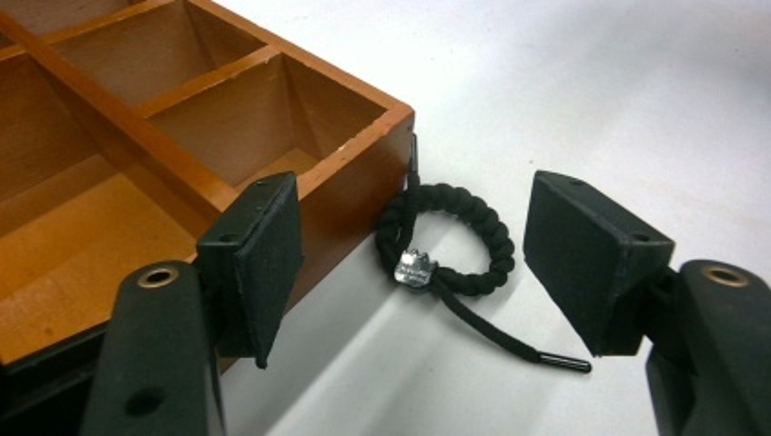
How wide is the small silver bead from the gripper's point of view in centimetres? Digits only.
1.2

